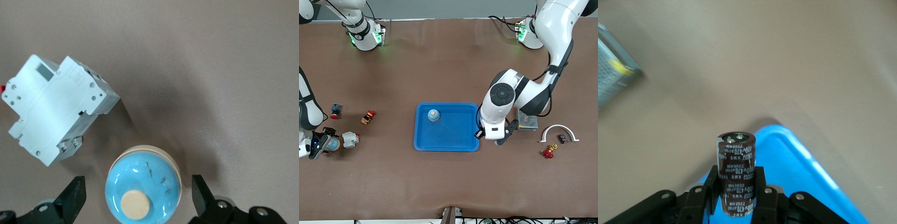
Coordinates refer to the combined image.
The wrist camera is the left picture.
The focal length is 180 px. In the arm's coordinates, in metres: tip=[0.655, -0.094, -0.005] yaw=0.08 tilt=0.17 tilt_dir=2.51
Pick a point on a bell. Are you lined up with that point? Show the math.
Bell: pixel (142, 186)
Spot straight below the gripper: (138, 178)
Gap right in the picture ≈ 0.011 m
Gap up in the picture ≈ 0.009 m (as if seen from straight overhead; perspective puts the point's pixel below the landing spot)
Picture right, in the arm's axes = (cos(yaw), sin(yaw)) = (cos(0.08), sin(0.08)) = (0.997, 0.080)
Picture up, in the arm's axes = (-sin(yaw), cos(yaw)) = (-0.080, 0.997)
Move = gap right × picture right + gap up × picture up = 0.011 × (0.997, 0.080) + 0.009 × (-0.080, 0.997) = (0.010, 0.010) m
Goal = tip + move = (0.655, -0.094) + (0.010, 0.010) = (0.665, -0.084) m
Length of the move = √(0.010² + 0.010²) = 0.014 m
Lined up (within 0.02 m)? 0.014 < 0.02, so yes
